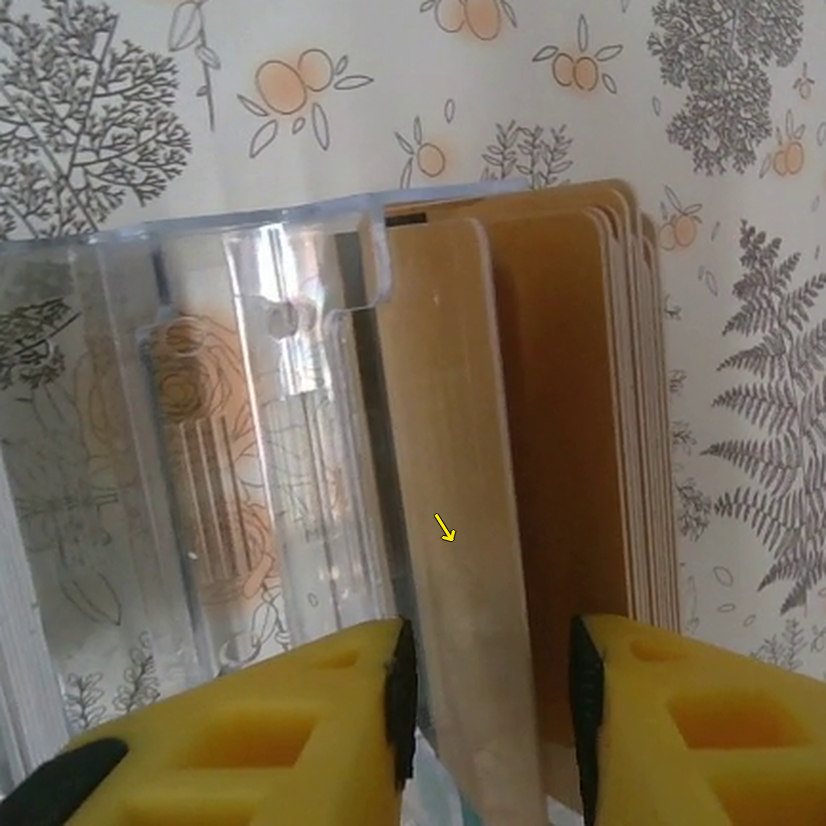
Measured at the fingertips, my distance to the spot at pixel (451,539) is 0.02m.
